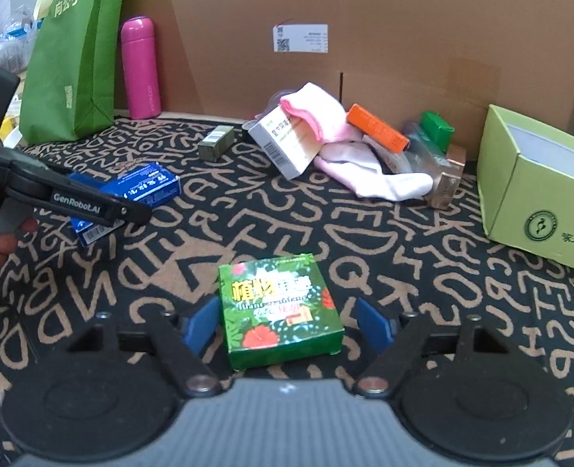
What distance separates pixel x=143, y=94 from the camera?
42.8 cm

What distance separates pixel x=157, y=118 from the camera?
45.6 cm

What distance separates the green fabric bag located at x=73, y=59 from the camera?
32.0 cm

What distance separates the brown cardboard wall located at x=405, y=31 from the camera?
25.4 cm

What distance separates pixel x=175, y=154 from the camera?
33.3 cm

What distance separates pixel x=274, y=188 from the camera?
27.0 cm

